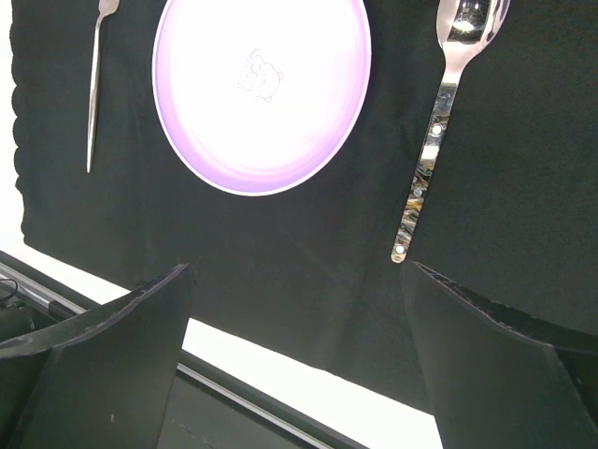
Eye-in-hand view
<question>Order the surface at (477,239) and the surface at (73,55) by distance to the camera: which is closest?</question>
<answer>the surface at (477,239)</answer>
<question>The surface at (546,96) or the surface at (306,40): which one is farther away from the camera?</question>
<answer>the surface at (306,40)</answer>
<question>Would you say the surface at (332,181) is behind the surface at (177,344), depth-wise, from the camera's view? Return a boolean.</question>
<answer>true</answer>
